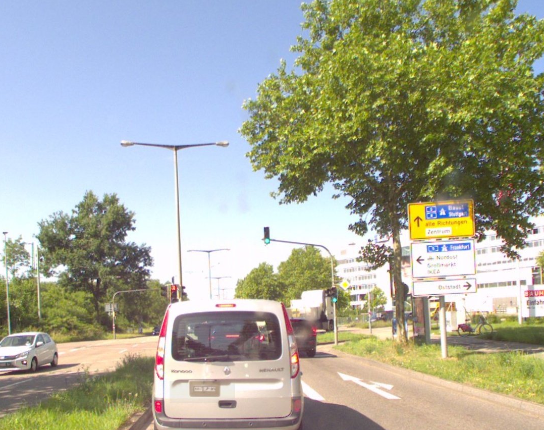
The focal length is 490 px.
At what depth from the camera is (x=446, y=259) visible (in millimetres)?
16165

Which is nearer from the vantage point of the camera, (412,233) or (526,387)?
(526,387)

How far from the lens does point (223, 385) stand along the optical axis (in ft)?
17.4

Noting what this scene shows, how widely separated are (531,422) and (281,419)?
411cm

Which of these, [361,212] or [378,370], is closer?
[378,370]

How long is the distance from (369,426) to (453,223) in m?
11.0

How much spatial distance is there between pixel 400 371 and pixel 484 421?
21.6ft

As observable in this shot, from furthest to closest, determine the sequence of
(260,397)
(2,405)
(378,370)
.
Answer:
(378,370), (2,405), (260,397)

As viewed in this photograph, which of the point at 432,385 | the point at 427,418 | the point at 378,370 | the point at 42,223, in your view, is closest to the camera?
the point at 427,418

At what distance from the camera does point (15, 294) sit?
152 ft

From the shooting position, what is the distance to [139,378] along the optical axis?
9.79 meters

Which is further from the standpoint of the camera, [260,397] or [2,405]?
[2,405]

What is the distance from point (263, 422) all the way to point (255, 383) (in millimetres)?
435

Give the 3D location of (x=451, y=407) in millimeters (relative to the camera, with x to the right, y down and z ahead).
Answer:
(3008, 3206, 8246)

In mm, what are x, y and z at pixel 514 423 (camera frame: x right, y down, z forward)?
(3430, 2935, 7039)

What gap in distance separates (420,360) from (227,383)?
11.0 m

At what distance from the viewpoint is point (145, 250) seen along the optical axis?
7359 cm

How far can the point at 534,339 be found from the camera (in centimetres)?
2131

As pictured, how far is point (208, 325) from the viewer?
22.9ft

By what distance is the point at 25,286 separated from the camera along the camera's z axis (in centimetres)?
6194

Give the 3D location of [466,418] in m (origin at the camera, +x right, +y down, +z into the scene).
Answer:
(2.87, 2.99, 7.27)

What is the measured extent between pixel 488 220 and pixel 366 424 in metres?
14.6

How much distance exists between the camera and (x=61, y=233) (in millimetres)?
67922
